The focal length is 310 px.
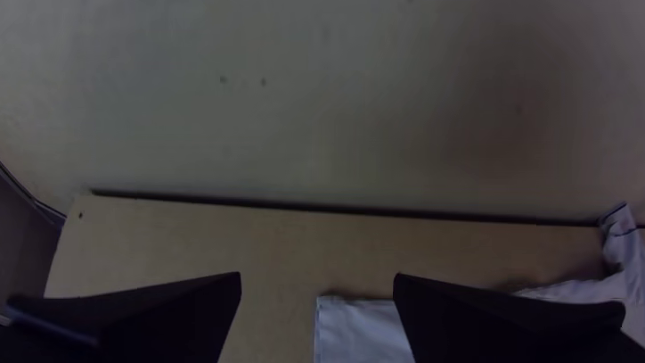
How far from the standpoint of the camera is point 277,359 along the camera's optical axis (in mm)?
217

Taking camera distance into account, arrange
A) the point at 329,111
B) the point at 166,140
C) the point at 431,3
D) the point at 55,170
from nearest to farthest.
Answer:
the point at 431,3 < the point at 329,111 < the point at 166,140 < the point at 55,170

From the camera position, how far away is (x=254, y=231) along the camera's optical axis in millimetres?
281

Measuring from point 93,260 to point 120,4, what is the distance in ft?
0.808

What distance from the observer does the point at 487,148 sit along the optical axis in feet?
0.786

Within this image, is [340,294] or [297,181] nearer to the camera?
[340,294]

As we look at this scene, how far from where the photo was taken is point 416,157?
10.06 inches

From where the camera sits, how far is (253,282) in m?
0.253

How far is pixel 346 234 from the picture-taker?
0.286m

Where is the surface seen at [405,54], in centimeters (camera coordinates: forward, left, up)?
(17.9, -5.3, 8.1)

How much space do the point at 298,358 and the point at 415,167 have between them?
7.57 inches

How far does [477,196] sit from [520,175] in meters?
0.054

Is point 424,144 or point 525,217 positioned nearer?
point 424,144

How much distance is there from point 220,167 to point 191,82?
95 millimetres

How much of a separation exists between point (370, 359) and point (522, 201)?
23.8 cm

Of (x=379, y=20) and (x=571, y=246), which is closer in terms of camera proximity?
(x=379, y=20)

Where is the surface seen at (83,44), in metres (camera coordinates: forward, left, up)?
(0.159, 0.175, 0.106)

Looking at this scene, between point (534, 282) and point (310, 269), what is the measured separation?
24.6 cm

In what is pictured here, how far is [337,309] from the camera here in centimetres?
24.6

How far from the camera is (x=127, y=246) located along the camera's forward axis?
10.22 inches

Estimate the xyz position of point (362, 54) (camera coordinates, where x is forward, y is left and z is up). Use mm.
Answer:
(182, -25, 80)

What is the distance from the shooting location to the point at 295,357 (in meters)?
0.219

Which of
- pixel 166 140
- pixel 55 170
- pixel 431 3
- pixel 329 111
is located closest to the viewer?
pixel 431 3
